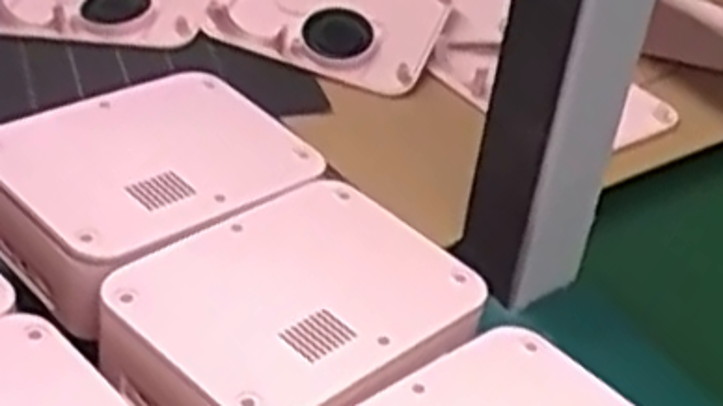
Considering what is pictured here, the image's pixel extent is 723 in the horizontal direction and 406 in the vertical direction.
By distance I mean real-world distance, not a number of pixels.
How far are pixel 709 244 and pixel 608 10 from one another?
0.24 metres

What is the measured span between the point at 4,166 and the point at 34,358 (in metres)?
0.10

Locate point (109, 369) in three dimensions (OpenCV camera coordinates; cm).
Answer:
(-9.5, 6.2, 44.9)

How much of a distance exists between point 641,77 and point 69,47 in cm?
32.3

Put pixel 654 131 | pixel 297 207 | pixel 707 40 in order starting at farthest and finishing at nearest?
pixel 707 40, pixel 654 131, pixel 297 207

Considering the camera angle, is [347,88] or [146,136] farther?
[347,88]

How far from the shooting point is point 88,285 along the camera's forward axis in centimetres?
45.0

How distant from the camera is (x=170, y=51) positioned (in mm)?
639

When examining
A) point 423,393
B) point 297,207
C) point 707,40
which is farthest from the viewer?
point 707,40

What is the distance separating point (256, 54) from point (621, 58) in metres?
0.24

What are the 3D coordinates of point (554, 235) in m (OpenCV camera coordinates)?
(0.082, 0.014, 0.501)

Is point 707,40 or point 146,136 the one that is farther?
point 707,40

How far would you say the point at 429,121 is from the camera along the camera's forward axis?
0.63m

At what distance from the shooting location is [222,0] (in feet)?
2.14

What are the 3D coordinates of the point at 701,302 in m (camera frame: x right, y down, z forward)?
(0.183, 0.054, 0.631)

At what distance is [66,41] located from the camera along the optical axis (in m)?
0.66

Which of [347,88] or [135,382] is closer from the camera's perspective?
[135,382]

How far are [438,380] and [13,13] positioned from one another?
0.35 m

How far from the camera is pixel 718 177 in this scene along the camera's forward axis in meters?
0.63

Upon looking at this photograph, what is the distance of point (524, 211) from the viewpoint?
490 millimetres

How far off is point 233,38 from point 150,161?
15.8 cm

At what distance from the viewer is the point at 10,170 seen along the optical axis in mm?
490

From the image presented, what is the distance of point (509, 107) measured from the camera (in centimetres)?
47.5
